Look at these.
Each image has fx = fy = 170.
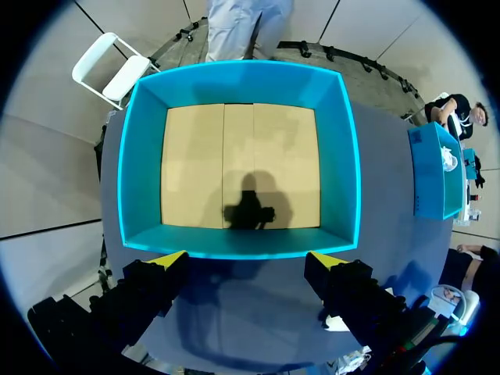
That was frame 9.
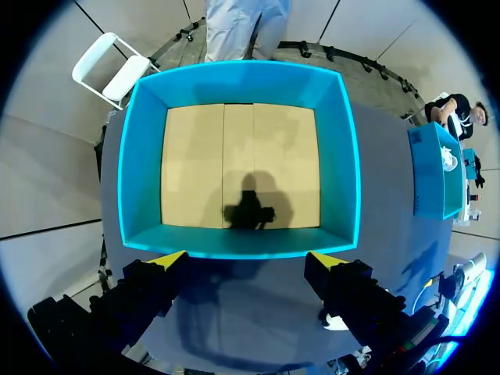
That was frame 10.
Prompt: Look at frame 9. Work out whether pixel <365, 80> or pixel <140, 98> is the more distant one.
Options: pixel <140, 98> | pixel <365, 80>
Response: pixel <365, 80>

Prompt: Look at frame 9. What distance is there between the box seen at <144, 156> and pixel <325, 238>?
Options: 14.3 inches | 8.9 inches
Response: 14.3 inches

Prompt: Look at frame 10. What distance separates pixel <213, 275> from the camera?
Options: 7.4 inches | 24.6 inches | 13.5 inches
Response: 13.5 inches

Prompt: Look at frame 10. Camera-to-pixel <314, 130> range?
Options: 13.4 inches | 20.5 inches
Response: 13.4 inches

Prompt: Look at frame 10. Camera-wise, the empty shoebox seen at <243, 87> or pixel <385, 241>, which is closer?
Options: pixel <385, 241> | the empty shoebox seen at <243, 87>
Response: the empty shoebox seen at <243, 87>

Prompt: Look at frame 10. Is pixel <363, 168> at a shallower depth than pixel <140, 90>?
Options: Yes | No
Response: No

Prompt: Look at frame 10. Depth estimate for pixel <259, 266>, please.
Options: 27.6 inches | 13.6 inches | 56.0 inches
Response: 13.6 inches

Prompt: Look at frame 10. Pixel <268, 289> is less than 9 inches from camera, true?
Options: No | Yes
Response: No

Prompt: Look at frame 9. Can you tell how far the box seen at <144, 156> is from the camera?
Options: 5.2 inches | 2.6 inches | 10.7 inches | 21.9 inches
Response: 10.7 inches

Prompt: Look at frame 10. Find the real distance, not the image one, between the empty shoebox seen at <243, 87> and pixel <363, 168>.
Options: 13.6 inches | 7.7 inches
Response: 13.6 inches

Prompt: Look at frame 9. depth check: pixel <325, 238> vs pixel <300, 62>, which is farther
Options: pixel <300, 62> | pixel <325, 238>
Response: pixel <300, 62>

